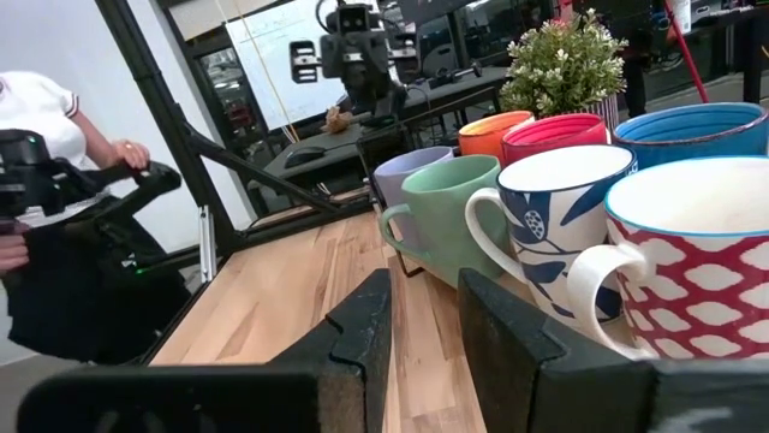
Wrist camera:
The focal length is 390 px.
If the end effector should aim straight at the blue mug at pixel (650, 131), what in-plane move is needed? 18.6 cm to the right; 1.4 cm up
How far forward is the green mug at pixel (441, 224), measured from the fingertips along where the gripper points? 20.8 cm
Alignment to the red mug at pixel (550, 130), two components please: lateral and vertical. 14.6 cm to the right; 0.2 cm up
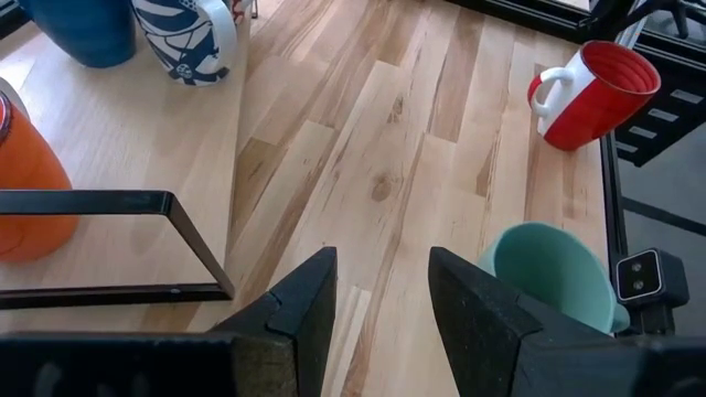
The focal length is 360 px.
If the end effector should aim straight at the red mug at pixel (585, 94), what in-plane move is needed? 23.6 cm to the right; 3.4 cm up
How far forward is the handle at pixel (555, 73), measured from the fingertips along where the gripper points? 31.6 cm
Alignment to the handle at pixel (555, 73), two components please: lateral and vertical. 20.7 cm to the right; 5.5 cm up
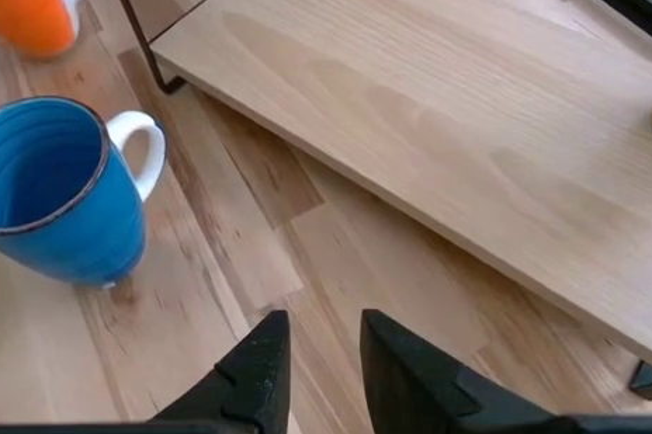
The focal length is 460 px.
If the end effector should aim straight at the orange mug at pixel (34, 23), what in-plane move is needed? 22.0 cm to the left; 10.2 cm up
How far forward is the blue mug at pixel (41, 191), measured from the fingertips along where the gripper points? 18.7 cm
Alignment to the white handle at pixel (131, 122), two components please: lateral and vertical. 10.1 cm to the left; 3.3 cm up
